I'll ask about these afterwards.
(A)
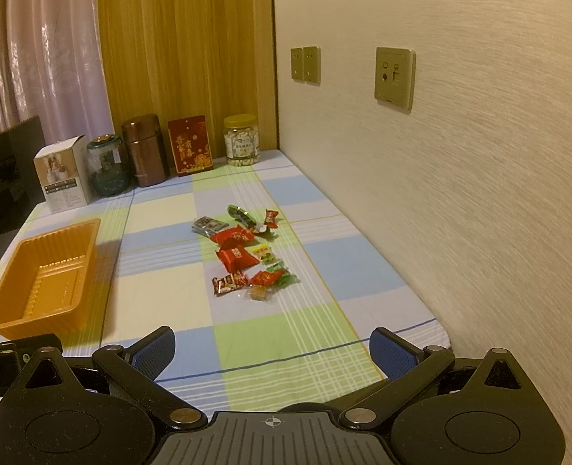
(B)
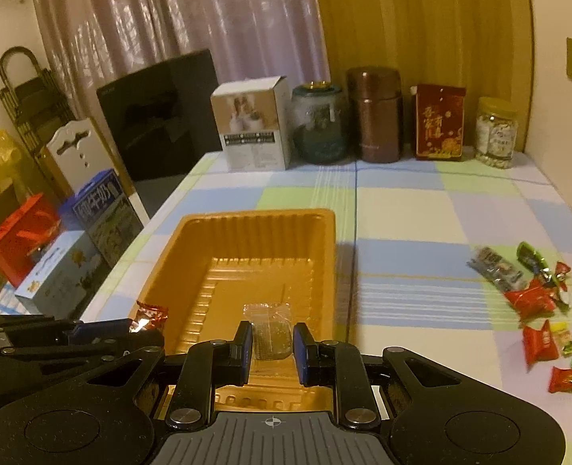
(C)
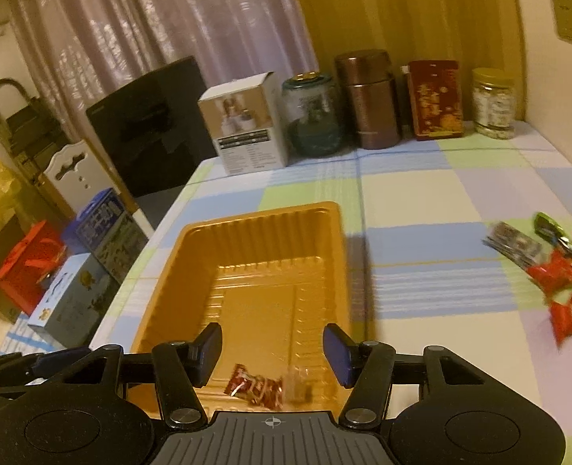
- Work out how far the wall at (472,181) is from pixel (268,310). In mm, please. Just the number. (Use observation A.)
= 312
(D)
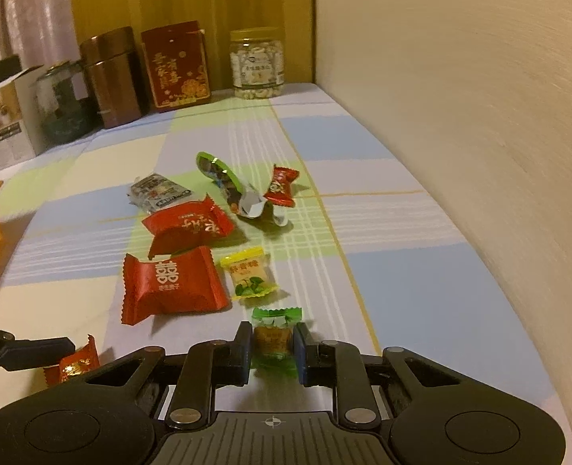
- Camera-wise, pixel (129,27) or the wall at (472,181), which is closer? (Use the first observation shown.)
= wall at (472,181)
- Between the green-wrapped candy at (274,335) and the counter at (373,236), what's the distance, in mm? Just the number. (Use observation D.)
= 139
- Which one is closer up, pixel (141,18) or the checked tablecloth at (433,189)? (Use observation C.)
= checked tablecloth at (433,189)
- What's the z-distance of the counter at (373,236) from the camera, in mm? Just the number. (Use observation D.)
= 237
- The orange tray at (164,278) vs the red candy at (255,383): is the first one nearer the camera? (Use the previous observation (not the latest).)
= no
